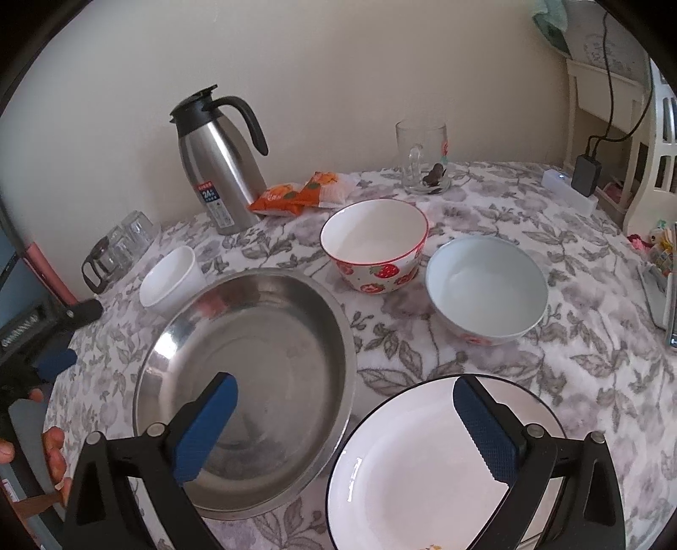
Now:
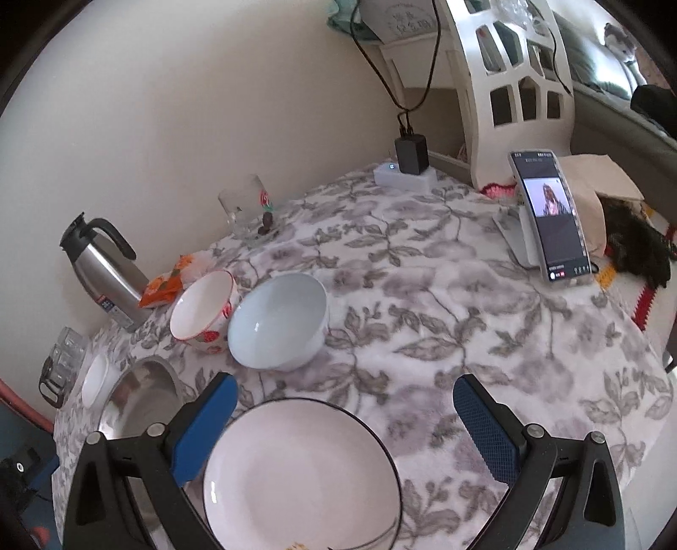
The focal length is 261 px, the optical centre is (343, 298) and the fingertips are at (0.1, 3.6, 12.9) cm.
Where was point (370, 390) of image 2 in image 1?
[549, 389]
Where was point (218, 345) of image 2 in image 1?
[385, 285]
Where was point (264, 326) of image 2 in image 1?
[456, 283]
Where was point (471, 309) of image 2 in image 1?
[622, 342]
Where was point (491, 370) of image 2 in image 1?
[627, 401]
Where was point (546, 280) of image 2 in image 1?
[667, 343]
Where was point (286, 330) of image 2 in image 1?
[488, 298]
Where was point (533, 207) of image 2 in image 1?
out of view
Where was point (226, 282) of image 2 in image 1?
[414, 218]
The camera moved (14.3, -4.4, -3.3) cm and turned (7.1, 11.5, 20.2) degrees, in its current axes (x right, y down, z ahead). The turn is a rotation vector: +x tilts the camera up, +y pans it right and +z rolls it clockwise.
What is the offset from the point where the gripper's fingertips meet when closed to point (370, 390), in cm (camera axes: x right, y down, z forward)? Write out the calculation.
In image 1: (549, 389)
Lens distortion: too large to triangulate
Depth ≈ 22.7 cm
Right of the camera ≈ 2.5 cm
Down from the camera ≈ 8.4 cm
From the fingertips = (right, down, depth) - fingertips = (2.5, 8.4, 22.7) - (0.1, 3.6, 12.9) = (2.4, 4.8, 9.8) cm
Between the fingers? no
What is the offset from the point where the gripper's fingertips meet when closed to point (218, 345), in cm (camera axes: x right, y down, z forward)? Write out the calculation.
In image 1: (385, 285)
Lens distortion: too large to triangulate
Depth ≈ 29.3 cm
Right of the camera ≈ -15.4 cm
Down from the camera ≈ 5.9 cm
From the fingertips = (right, down, depth) - fingertips = (-15.4, 5.9, 29.3) - (0.1, 3.6, 12.9) = (-15.5, 2.3, 16.4) cm
Between the fingers? no
